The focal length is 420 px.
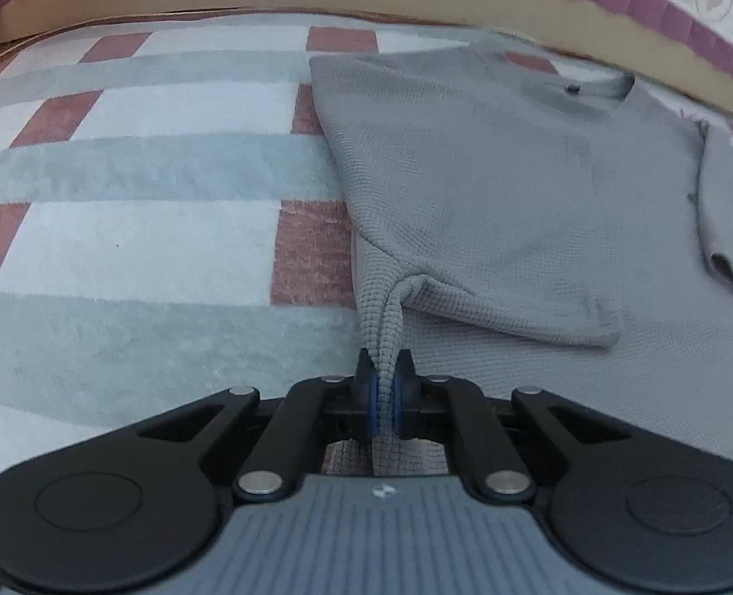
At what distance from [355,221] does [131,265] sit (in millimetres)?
119

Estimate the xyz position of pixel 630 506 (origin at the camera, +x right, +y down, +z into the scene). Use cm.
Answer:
(4.1, 3.4, 5.1)

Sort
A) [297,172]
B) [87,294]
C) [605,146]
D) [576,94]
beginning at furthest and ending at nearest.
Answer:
[576,94] → [605,146] → [297,172] → [87,294]

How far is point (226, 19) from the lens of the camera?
0.366 metres

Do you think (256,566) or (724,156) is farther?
(724,156)

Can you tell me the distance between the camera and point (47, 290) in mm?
179

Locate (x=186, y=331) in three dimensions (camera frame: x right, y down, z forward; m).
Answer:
(-0.082, 0.017, 0.181)

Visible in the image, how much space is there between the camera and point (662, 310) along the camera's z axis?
20.4 cm

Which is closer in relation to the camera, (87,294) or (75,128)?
(87,294)

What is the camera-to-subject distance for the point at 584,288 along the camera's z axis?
0.205 metres

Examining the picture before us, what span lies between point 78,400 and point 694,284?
36.0 centimetres

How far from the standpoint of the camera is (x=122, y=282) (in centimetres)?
19.0

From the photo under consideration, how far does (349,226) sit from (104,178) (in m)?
0.163

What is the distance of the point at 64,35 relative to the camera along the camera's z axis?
341 millimetres

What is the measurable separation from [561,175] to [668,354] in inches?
5.38

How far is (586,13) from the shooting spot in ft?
1.253

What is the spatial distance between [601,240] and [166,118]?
0.308 metres

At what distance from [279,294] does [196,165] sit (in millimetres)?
110

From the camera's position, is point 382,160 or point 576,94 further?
point 576,94

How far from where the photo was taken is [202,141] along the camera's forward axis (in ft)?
0.823

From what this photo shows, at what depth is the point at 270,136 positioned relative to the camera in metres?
0.261

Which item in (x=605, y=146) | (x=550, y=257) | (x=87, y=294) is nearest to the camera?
(x=87, y=294)

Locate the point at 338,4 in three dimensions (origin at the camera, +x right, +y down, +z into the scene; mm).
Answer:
(-35, -325, 389)
